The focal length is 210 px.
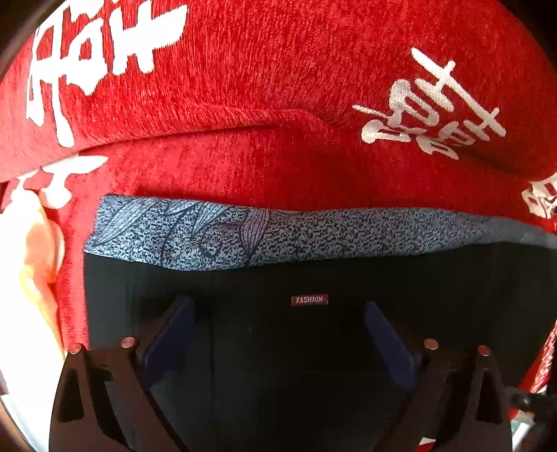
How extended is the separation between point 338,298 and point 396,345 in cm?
4.5

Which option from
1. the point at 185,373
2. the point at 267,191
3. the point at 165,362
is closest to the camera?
the point at 165,362

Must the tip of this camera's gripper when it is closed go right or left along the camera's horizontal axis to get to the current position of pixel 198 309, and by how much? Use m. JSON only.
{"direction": "left", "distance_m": 0.047}

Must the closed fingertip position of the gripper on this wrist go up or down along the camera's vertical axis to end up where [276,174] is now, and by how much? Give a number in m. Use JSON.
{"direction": "up", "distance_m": 0.078}

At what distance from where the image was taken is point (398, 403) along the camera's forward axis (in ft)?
0.292

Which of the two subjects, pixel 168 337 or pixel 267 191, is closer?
pixel 168 337

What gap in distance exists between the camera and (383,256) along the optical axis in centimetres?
11.9

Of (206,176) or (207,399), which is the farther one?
(206,176)

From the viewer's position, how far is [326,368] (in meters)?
0.101

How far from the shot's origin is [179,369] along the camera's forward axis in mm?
101

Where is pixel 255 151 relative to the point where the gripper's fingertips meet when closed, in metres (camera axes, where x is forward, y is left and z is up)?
(0.015, 0.018, 0.096)

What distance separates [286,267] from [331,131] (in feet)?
0.367

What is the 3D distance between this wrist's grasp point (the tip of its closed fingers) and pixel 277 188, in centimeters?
6.7

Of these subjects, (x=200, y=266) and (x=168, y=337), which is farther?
(x=200, y=266)

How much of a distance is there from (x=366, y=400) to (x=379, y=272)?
3.17 inches

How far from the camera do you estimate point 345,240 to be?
0.115m

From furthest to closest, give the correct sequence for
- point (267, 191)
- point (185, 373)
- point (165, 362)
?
point (267, 191) → point (185, 373) → point (165, 362)

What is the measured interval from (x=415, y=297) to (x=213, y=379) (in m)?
0.132

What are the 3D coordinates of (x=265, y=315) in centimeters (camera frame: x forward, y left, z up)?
(11.0, 0.8, -4.2)

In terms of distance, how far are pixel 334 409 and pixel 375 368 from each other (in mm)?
35

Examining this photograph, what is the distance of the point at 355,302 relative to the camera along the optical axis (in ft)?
0.367

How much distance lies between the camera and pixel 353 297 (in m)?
0.113

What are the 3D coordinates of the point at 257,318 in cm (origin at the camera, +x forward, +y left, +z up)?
(11.0, 1.2, -4.4)

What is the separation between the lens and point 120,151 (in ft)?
0.468

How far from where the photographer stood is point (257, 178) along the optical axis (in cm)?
14.2

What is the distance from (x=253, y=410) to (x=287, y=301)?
0.234 feet

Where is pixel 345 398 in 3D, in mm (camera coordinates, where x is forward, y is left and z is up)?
(94, -37, -93)
